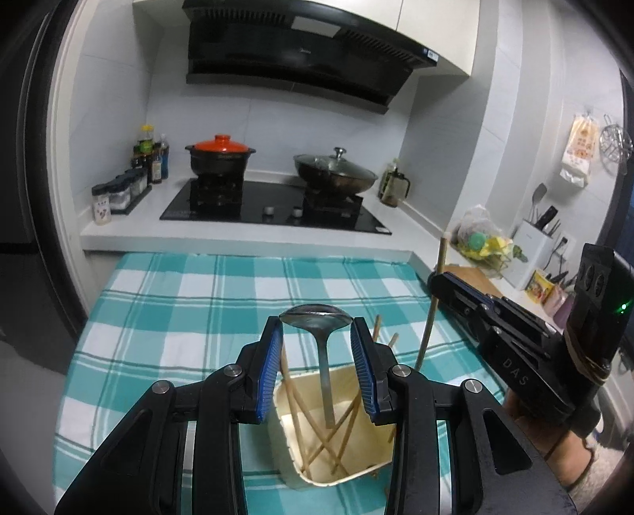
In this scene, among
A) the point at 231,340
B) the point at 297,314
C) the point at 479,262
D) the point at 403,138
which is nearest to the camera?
the point at 297,314

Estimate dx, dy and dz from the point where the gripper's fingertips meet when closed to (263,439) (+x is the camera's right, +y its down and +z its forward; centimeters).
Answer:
(-7.1, 21.4, 14.3)

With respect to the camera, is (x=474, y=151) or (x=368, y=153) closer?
(x=474, y=151)

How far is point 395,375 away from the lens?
0.075 metres

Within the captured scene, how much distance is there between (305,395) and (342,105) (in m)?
1.146

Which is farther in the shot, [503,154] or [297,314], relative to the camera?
[503,154]

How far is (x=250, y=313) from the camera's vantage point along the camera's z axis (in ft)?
1.565

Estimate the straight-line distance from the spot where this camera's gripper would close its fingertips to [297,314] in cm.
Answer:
1.9

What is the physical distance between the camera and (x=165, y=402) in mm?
58

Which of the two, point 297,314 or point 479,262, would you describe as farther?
point 479,262

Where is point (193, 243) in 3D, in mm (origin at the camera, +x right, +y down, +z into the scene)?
(-309, -48, 569)

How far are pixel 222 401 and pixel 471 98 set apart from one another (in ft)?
3.694

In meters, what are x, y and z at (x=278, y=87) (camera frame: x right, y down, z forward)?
(-0.153, -0.737, 0.830)

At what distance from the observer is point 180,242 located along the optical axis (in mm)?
556

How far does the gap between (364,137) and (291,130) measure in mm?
364

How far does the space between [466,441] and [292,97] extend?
1.169m

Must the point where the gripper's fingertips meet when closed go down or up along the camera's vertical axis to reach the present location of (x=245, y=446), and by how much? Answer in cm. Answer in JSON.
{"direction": "down", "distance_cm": 21.8}

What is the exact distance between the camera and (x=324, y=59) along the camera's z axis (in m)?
0.697

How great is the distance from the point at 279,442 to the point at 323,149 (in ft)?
3.733

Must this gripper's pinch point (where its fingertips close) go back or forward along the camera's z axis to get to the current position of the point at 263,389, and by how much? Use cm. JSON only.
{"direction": "back", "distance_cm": 5.5}

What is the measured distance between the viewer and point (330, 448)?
0.261 m

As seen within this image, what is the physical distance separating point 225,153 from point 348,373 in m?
0.703

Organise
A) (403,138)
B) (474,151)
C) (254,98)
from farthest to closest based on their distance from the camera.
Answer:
1. (403,138)
2. (254,98)
3. (474,151)

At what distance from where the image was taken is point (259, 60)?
0.665 m

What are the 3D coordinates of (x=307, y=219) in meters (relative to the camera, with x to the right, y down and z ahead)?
(-0.022, -0.138, 0.776)

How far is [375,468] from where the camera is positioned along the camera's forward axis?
169 millimetres

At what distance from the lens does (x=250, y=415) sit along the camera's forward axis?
6.5 centimetres
